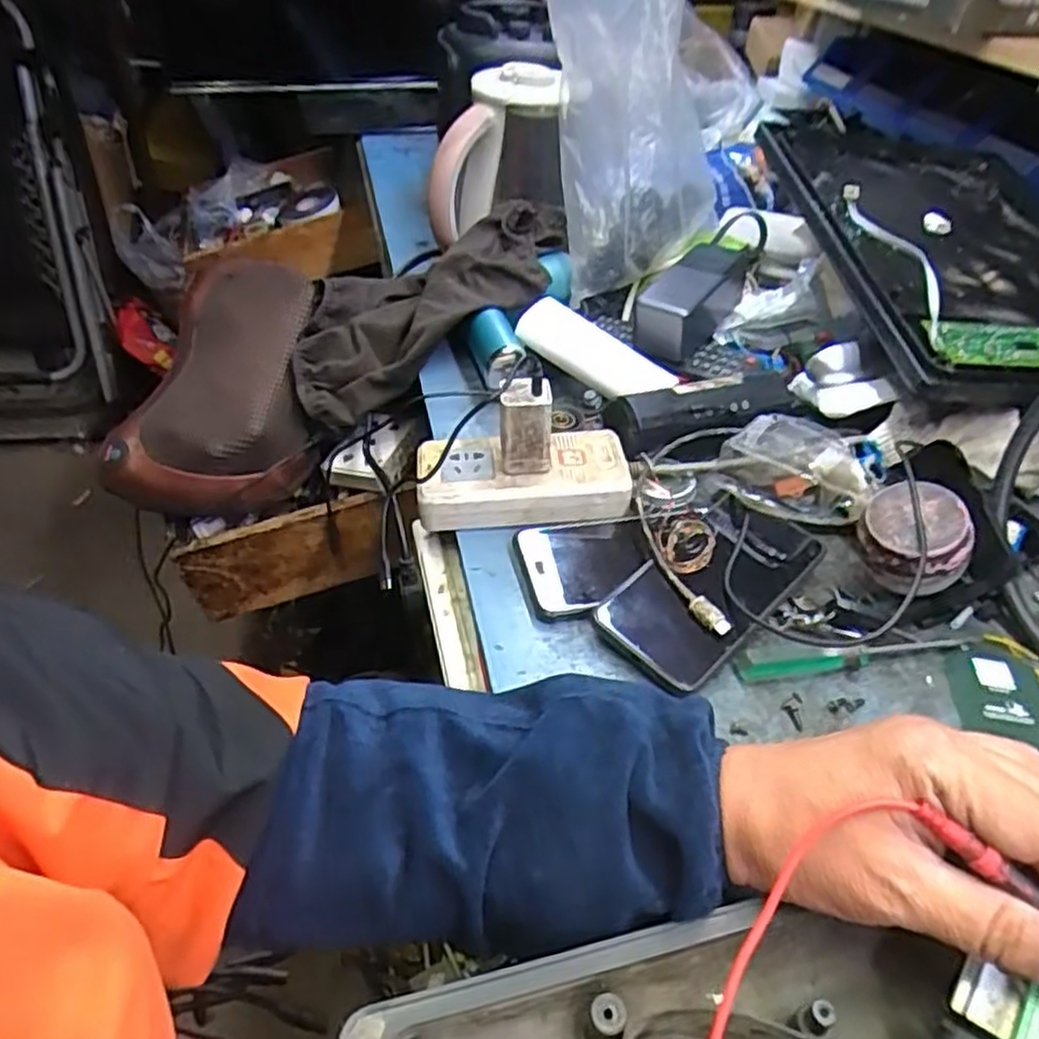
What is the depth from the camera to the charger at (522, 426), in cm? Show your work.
Edges: (525, 377), (526, 475)
Actual size across the view ≈ 6.7 cm
Apparent size = √((526 - 525)² + (475 - 377)²) = 98 px
Focal length ≈ 760 px
Depth = focal length · actual size / apparent size = 760 · 6.7 / 98 = 52.0 cm
